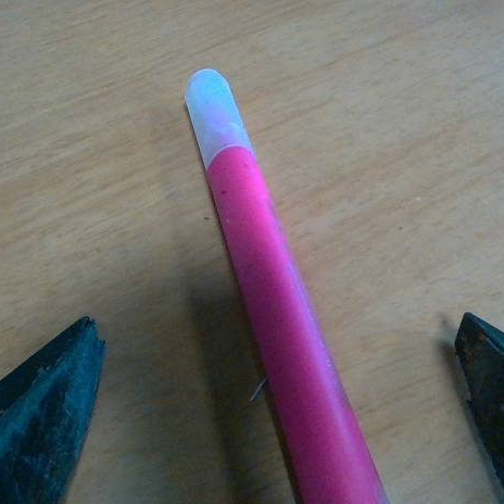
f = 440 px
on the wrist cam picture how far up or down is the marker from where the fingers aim Roughly 0.8 centimetres down.
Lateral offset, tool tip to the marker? Estimate: 0.9 centimetres right.
